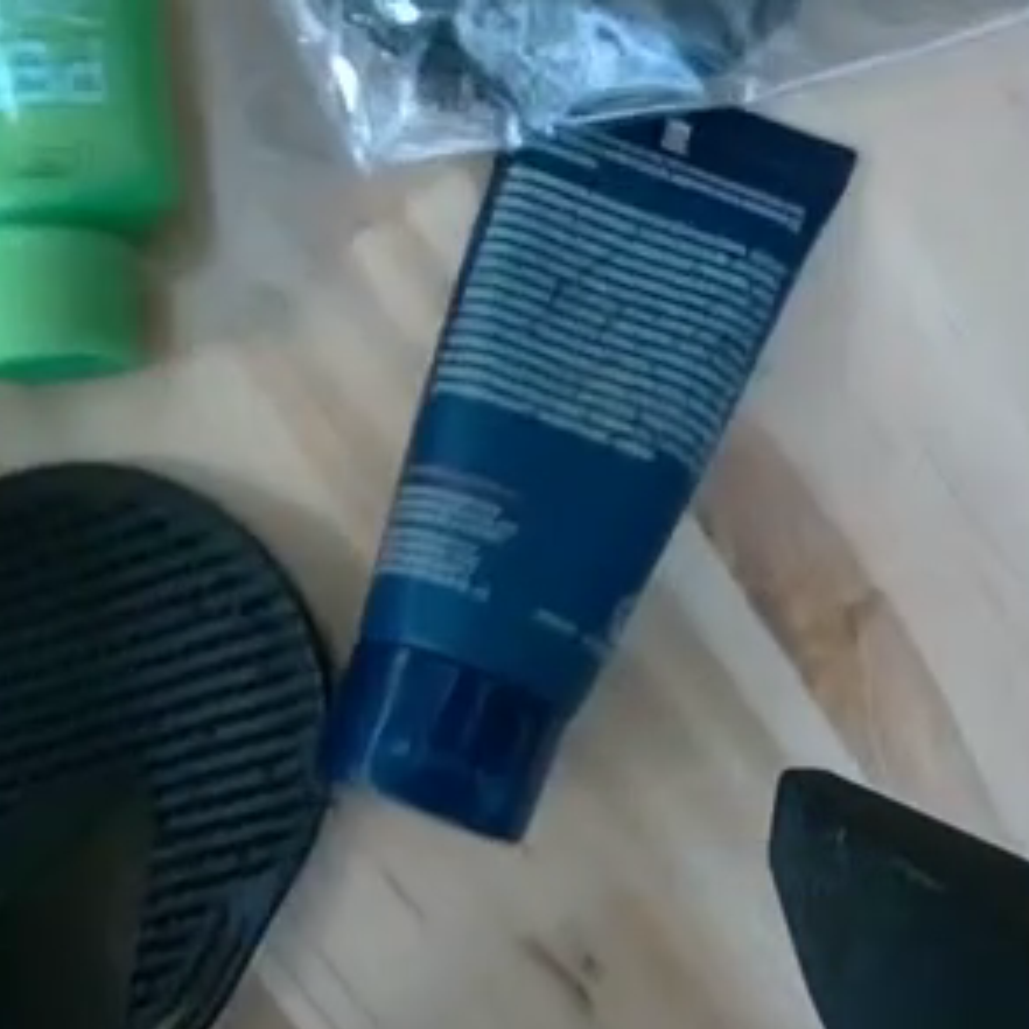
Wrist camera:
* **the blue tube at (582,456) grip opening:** 37 mm
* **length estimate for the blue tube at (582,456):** 99 mm
